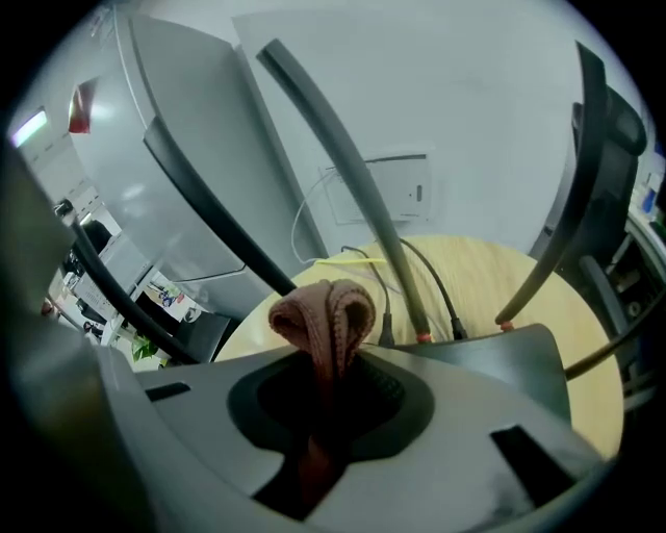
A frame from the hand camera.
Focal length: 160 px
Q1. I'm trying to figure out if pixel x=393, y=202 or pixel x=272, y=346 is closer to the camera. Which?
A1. pixel x=272, y=346

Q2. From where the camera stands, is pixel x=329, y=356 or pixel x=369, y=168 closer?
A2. pixel x=329, y=356

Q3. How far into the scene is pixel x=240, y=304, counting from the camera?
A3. around 0.518 m

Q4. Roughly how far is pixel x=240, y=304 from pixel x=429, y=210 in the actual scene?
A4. around 0.710 m

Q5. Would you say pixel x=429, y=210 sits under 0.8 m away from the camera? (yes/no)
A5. yes

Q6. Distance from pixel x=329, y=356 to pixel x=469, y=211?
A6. around 0.569 m

